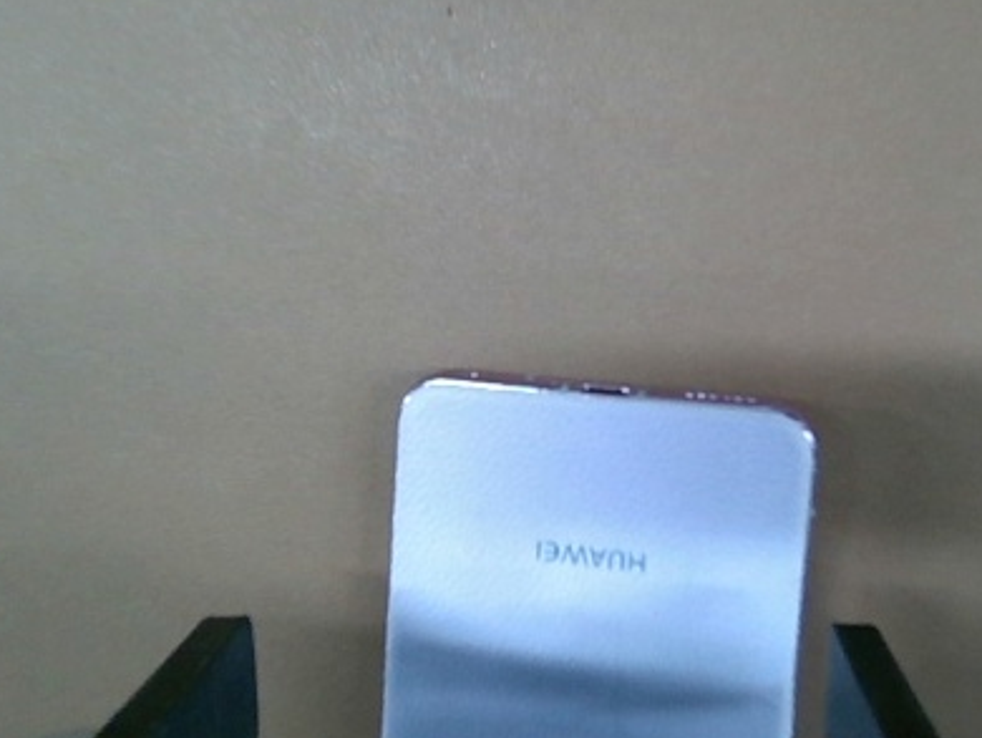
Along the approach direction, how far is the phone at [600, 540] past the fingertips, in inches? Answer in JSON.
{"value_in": 0.4}
